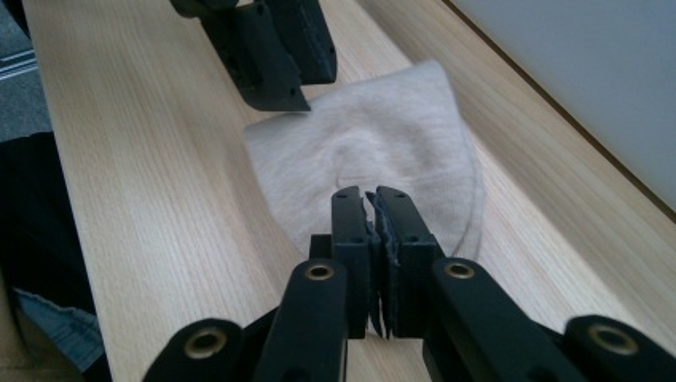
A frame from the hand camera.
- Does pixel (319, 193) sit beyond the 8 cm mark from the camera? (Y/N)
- Y
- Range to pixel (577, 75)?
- Approx. 15.1 cm
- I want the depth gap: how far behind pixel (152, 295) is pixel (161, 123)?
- Approx. 3.5 cm
